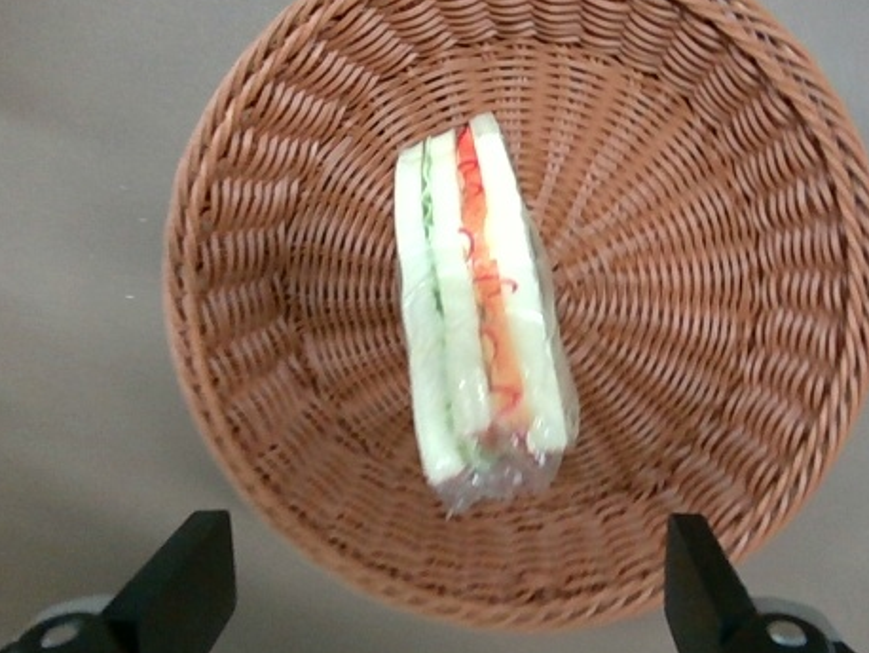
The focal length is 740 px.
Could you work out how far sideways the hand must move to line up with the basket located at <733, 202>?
11.4 centimetres to the right.
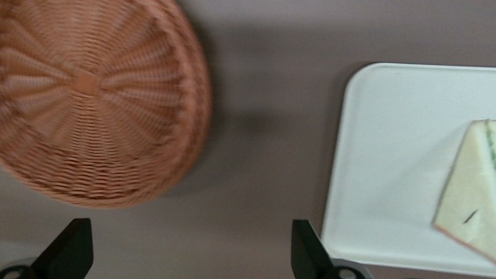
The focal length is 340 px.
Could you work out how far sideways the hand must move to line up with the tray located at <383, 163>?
20.4 centimetres to the right.
